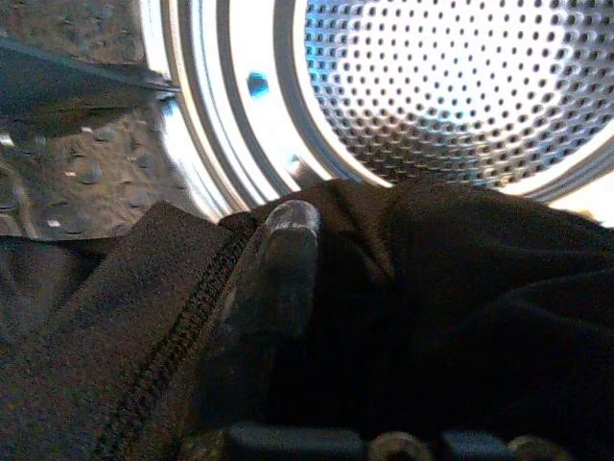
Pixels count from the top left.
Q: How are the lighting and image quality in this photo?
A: The metal at the top is brightly lit, while the lower part is dark and grainy with little detail.
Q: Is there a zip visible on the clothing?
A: Yes, there is.
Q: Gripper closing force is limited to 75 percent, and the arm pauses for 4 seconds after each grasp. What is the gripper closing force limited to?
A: 75 percent
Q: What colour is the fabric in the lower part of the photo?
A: Black
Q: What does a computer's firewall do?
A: Filters network traffic
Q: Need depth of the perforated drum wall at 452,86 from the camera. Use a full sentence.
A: The distance from the camera to the perforated drum wall at 452,86 is 0.390 m.
